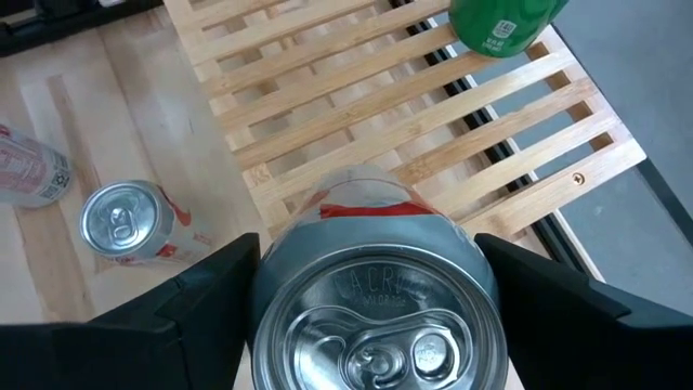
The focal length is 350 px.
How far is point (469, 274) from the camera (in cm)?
7.3
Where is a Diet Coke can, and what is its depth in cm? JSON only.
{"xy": [35, 167], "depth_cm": 31.8}
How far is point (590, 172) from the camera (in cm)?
23.6
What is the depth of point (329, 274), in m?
0.073
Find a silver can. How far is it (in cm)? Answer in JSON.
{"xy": [138, 229], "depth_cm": 24.9}
